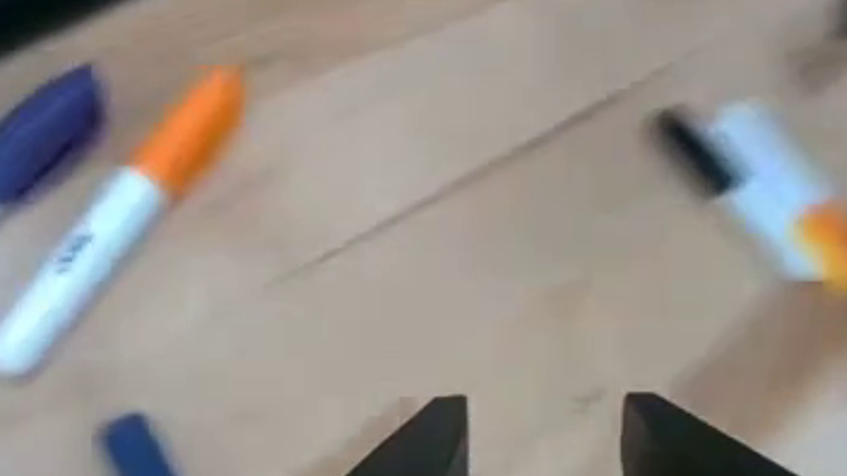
Q: To put a marker next to the blue-capped marker @ (34, 143) on the side farthest from the orange marker @ (191, 135), should it go on the left or right of the blue-capped marker @ (34, 143) in the photo?
A: left
Q: Suppose the blue-capped marker @ (34, 143) gets flicked horizontally so it leaves the picture as soon as possible. Does it go right or left?
A: left
